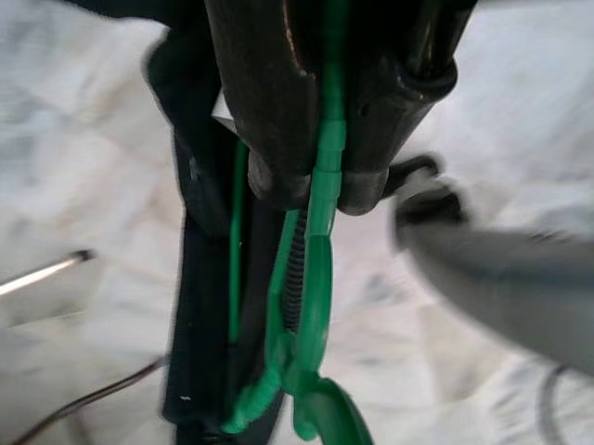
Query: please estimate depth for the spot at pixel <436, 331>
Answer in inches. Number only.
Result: 35.4
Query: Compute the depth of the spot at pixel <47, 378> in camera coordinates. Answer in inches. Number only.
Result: 37.6
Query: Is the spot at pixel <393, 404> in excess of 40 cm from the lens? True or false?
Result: true
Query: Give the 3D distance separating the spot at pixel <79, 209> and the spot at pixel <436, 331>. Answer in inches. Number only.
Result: 35.2
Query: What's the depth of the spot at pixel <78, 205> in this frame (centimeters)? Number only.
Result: 83.6
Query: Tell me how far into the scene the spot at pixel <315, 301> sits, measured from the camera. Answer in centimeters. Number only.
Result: 7.8
